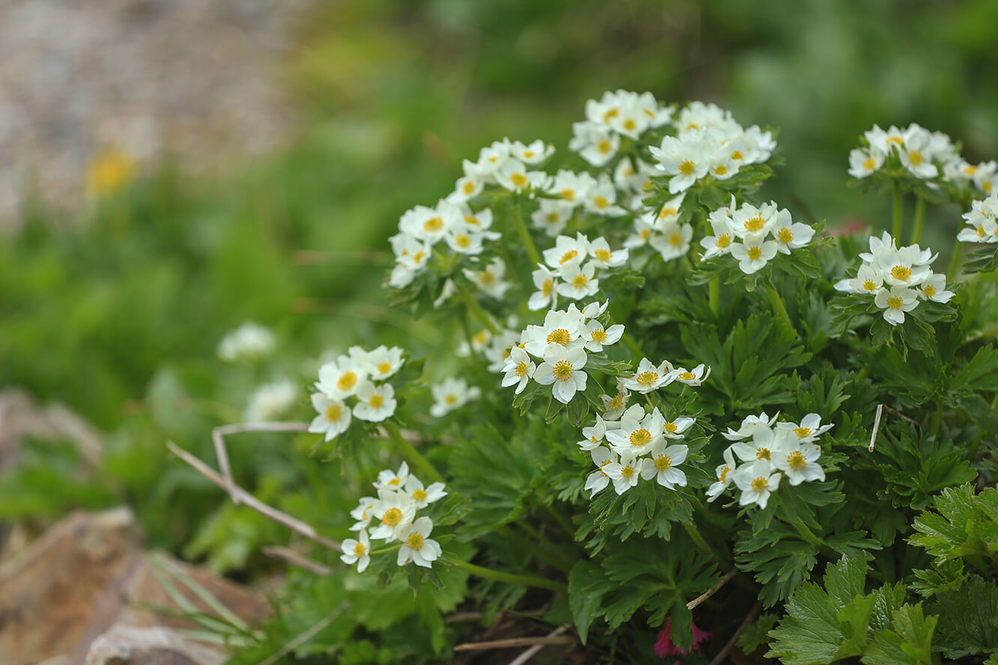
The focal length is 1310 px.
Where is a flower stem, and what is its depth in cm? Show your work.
Position in the image: (507, 577)
Edges: (444, 559), (567, 589)
Size in the image = √((567 - 444)² + (589 - 559)²) = 127 px
True size ≈ 5.7 cm
Depth = focal length · true size / size in the image = 1310 · 5.7 / 127 = 58.8 cm
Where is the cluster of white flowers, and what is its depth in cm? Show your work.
Position in the image: (709, 147)
Edges: (652, 156), (772, 135)
Size in the image = √((772 - 652)² + (156 - 135)²) = 122 px
True size ≈ 5.1 cm
Depth = focal length · true size / size in the image = 1310 · 5.1 / 122 = 54.8 cm
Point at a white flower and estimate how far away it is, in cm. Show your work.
Position in the image: (562, 371)
Edges: (557, 344), (567, 403)
Size in the image = √((567 - 557)² + (403 - 344)²) = 60 px
True size ≈ 2.3 cm
Depth = focal length · true size / size in the image = 1310 · 2.3 / 60 = 50.2 cm
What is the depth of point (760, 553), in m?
0.536
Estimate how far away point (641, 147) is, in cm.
61.6
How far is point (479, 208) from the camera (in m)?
0.614
